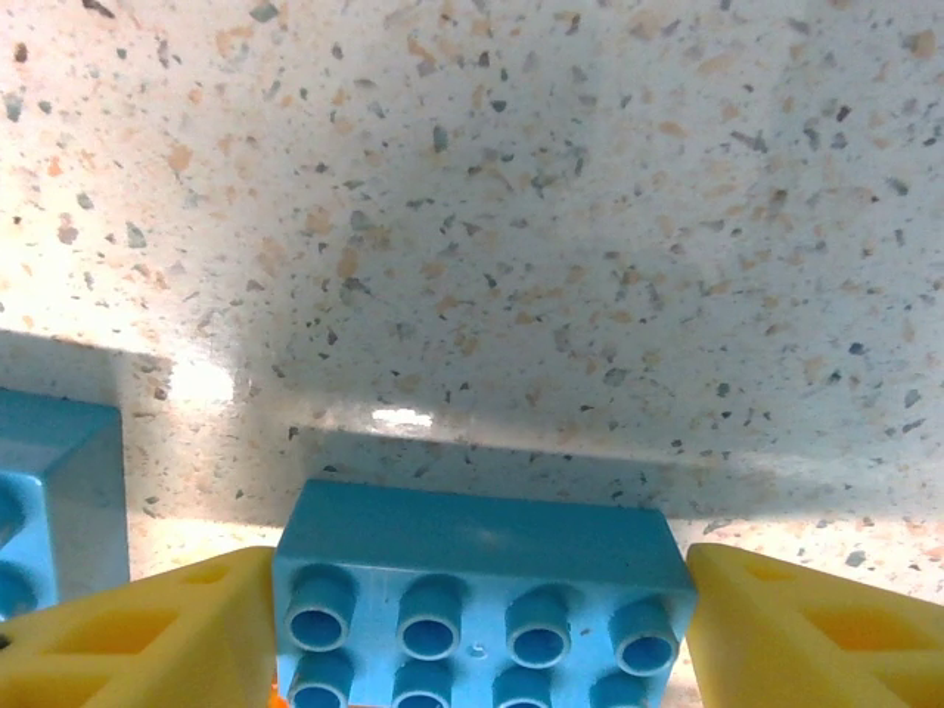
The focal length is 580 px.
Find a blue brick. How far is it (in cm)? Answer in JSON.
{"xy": [421, 598], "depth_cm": 8.4}
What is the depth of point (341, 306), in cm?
8.7
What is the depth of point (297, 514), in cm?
9.2
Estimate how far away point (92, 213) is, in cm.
8.2
